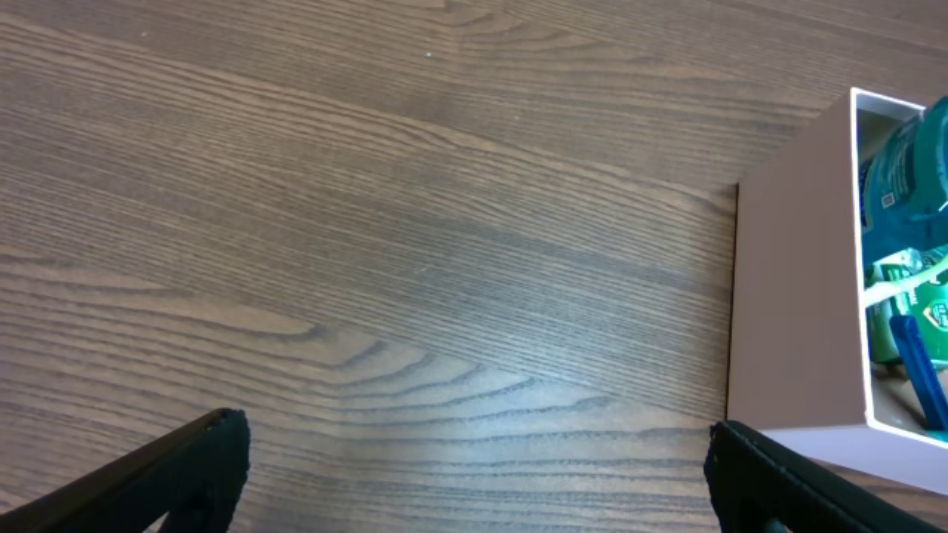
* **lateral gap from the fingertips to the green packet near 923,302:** Right: 0.285 metres.
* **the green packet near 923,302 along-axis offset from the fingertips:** 0.193 metres.
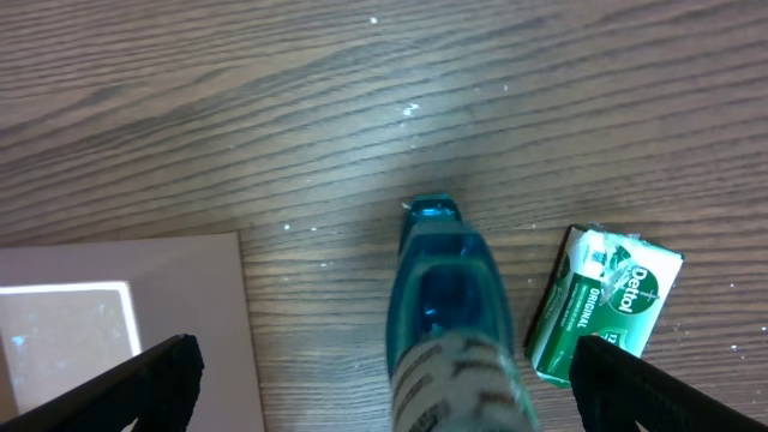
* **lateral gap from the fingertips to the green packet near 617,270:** Right: 0.127 metres.
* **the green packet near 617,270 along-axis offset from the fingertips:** 0.106 metres.
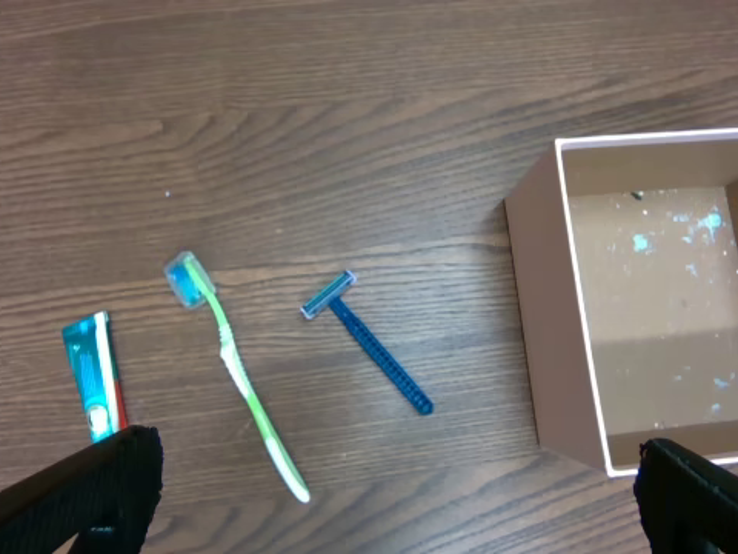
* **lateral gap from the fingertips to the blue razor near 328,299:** Left: 0.047 metres.
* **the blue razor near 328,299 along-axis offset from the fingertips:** 0.233 metres.
